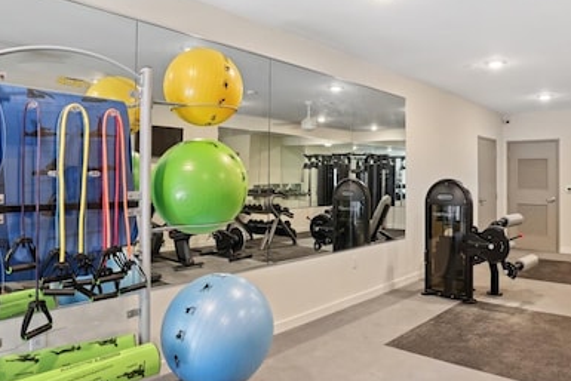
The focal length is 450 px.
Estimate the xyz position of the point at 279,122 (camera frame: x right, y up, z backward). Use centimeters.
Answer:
(-4, 64, -437)

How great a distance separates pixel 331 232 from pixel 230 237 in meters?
1.30

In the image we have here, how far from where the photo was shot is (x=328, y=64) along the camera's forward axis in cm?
476

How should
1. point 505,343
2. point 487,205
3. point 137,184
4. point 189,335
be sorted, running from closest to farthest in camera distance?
1. point 189,335
2. point 137,184
3. point 505,343
4. point 487,205

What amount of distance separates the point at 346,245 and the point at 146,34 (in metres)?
2.85

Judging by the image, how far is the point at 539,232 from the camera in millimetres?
8349

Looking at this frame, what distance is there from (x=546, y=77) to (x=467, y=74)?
110 centimetres

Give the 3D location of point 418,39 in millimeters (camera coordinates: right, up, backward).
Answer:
(1320, 1479, -4367)

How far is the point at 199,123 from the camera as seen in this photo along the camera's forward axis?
276 centimetres

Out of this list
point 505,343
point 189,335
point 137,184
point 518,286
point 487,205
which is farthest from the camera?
point 487,205

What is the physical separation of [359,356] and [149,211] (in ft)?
6.59

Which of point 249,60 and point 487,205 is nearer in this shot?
point 249,60

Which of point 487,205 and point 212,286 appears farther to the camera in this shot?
point 487,205

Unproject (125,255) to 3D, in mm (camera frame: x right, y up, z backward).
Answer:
(-862, -364, -2590)

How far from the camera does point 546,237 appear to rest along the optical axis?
27.1ft

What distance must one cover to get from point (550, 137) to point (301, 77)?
19.9 feet

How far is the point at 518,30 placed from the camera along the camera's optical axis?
4021 millimetres

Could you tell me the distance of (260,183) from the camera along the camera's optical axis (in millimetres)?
4156

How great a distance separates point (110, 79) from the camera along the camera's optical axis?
9.53 feet

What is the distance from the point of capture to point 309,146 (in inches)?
184

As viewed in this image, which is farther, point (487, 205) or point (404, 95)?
point (487, 205)

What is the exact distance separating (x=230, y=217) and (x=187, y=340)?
0.69 m

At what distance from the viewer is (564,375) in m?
2.94
